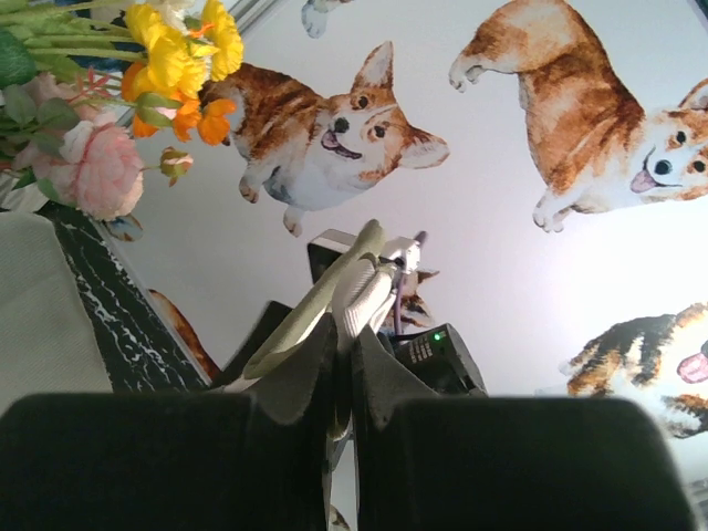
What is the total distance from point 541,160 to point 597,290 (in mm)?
217

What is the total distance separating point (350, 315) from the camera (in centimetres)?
13.0

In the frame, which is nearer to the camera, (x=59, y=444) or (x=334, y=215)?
(x=59, y=444)

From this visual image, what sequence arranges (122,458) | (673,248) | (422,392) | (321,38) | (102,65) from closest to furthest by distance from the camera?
(122,458) → (422,392) → (102,65) → (673,248) → (321,38)

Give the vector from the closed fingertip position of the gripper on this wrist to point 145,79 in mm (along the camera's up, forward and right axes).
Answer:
(168, 188, -156)

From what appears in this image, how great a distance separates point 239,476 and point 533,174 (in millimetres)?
704

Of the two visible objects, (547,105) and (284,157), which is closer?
(547,105)

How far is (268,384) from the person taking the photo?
0.09m

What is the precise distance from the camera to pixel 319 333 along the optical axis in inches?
4.81

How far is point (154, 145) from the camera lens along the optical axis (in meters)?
0.80

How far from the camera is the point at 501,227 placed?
680 millimetres

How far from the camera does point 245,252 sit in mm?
801

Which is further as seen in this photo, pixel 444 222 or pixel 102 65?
pixel 444 222

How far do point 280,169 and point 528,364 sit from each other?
53.0 centimetres

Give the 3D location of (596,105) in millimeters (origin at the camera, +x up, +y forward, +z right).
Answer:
(235, 616, 361)

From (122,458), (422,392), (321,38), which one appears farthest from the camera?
(321,38)

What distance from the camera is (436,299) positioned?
0.73m

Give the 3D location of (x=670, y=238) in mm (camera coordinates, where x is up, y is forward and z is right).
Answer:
(45, 623, 473)

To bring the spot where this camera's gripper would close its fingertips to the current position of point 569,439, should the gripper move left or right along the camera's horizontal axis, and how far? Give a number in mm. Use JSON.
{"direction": "right", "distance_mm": 17}

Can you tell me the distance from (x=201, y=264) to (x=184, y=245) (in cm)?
5.1

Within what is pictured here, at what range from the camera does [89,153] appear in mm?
296

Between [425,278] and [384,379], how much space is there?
651mm

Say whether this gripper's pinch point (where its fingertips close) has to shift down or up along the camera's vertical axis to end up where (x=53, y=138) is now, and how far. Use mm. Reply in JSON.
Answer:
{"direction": "up", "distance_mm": 109}

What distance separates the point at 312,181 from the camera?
29.29 inches

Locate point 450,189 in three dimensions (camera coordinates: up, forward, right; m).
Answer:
(0.127, 0.690, 0.167)

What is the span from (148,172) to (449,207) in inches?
22.03

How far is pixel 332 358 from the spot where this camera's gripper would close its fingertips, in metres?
0.04
